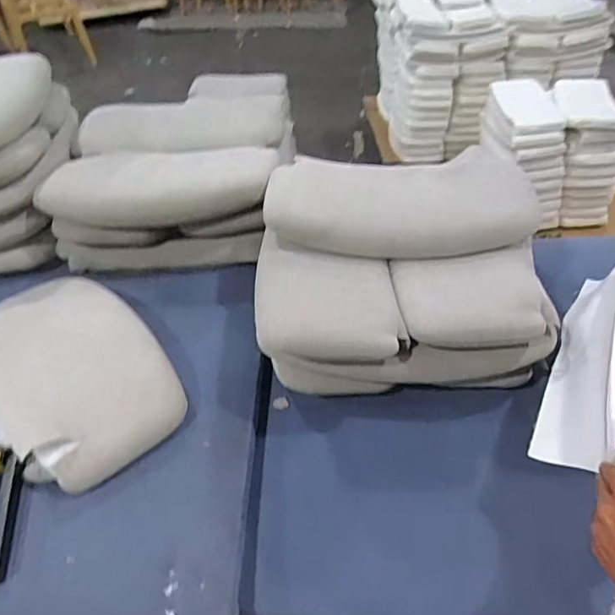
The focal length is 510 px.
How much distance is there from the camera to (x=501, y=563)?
62.4 centimetres

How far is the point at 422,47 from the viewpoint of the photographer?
2282mm

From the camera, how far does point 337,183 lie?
2.895 ft

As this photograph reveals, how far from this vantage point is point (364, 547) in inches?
25.55

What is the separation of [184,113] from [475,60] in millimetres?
1607

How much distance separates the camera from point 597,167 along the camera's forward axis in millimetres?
1922

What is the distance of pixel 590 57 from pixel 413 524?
241.6 centimetres

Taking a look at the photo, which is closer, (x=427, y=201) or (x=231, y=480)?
(x=231, y=480)

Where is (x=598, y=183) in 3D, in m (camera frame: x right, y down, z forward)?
(1.150, -0.487, 1.980)

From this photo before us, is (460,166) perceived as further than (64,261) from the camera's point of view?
No

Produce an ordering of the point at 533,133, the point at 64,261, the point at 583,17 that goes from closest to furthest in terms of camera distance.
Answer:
the point at 64,261
the point at 533,133
the point at 583,17

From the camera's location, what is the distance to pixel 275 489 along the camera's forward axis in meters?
0.696

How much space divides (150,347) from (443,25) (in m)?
2.121

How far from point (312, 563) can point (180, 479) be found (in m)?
0.209

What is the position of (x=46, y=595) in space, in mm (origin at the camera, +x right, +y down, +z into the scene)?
(-294, 326, 575)

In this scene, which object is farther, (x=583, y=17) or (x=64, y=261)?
(x=583, y=17)

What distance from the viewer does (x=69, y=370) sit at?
772 mm

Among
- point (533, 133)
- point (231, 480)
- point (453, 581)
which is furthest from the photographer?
point (533, 133)

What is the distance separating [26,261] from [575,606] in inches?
43.04

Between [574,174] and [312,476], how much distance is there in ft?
5.821

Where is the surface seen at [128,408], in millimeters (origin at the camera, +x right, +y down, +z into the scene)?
(-250, 143, 724)

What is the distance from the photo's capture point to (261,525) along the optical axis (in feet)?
2.170

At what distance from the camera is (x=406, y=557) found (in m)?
0.638
